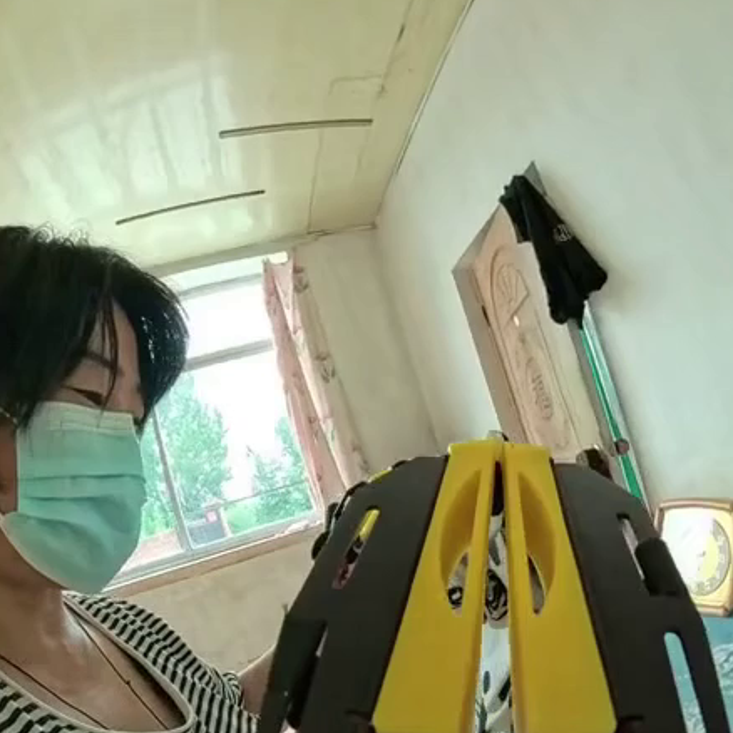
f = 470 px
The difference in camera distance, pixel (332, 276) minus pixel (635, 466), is 2.43 m.
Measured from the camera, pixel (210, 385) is 3.95 m away.
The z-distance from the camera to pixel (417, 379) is 3.86 m.
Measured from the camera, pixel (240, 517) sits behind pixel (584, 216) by 2.02 m.
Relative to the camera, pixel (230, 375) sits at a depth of 3.97 m.
